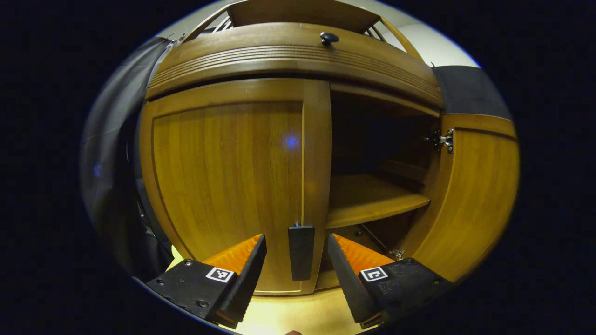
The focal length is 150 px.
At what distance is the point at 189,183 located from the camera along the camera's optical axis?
151 mm

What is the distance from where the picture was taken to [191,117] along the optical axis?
13.0 cm

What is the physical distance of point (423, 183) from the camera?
247 mm

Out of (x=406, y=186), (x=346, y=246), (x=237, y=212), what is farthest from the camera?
(x=406, y=186)

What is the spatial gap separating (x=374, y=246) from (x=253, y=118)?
0.543 m

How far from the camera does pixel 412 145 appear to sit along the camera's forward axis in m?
0.279

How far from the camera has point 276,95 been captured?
13.8 centimetres

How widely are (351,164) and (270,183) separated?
0.403 meters

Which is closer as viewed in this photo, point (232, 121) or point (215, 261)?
point (215, 261)

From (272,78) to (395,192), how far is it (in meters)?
0.332

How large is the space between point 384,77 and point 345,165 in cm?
38.3

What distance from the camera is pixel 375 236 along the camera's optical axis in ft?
1.420

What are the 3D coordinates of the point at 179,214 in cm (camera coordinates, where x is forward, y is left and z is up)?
(15.9, 17.5, -7.8)

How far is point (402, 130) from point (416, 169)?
12.2 centimetres

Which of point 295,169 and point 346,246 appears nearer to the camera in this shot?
point 346,246

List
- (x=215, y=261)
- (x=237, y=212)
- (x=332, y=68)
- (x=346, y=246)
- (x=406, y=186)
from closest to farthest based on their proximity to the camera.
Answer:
(x=215, y=261) → (x=346, y=246) → (x=332, y=68) → (x=237, y=212) → (x=406, y=186)

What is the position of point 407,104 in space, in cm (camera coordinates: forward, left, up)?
(16.4, -16.9, 11.1)

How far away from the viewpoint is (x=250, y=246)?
0.380 ft

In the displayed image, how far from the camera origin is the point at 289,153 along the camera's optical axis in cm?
15.9

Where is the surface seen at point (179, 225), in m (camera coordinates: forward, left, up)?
(0.163, 0.186, -0.102)

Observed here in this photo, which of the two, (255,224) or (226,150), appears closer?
(226,150)

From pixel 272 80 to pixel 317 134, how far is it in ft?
0.279

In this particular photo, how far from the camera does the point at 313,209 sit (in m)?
0.181
